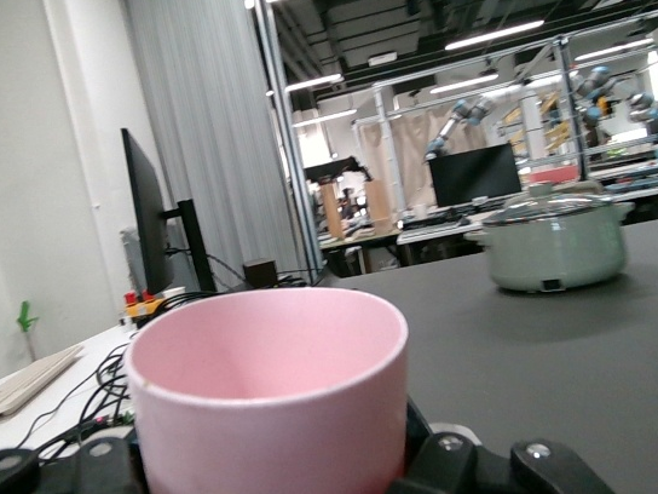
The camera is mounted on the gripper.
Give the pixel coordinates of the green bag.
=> I don't see the green bag anywhere in the frame.
Say which is nearer to the lens: the surface at column 265, row 309 or the cup at column 269, row 411. Answer in a sentence.
=> The cup at column 269, row 411 is nearer the lens.
Give the depth of the surface at column 459, row 184 relative to the camera. Answer in a sentence.
=> That's 294 cm.
